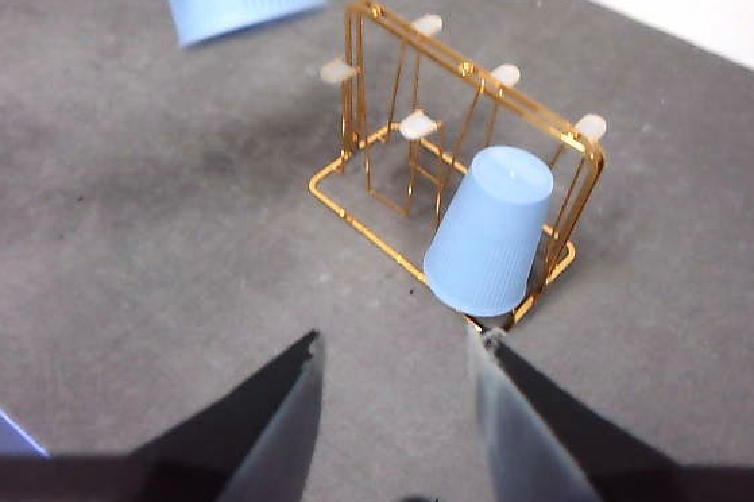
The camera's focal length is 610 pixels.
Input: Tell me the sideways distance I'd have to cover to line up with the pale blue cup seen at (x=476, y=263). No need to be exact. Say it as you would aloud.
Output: five centimetres to the right
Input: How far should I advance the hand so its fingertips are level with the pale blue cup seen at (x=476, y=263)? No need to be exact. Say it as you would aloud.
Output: twenty-seven centimetres
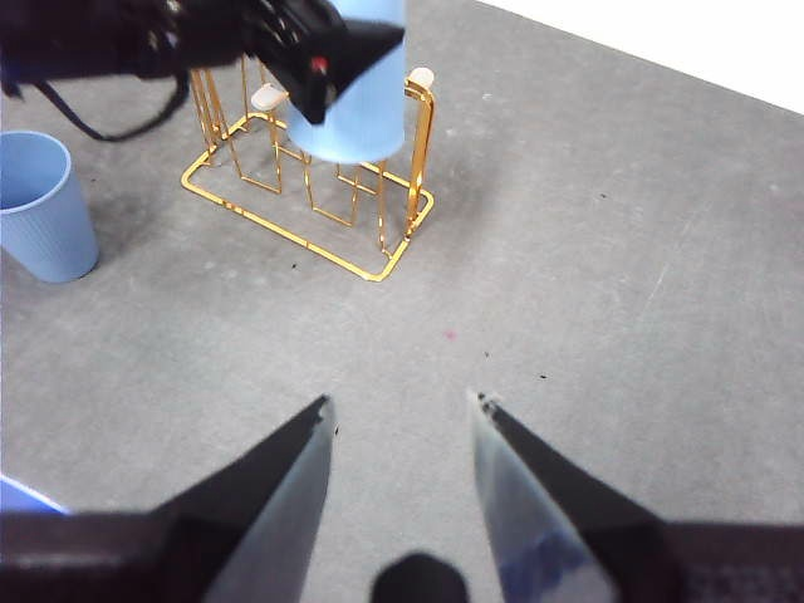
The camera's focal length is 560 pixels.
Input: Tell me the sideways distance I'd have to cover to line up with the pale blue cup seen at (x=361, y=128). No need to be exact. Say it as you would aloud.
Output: three centimetres to the left
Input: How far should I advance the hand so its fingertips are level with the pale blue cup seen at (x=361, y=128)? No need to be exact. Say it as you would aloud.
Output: twenty-eight centimetres
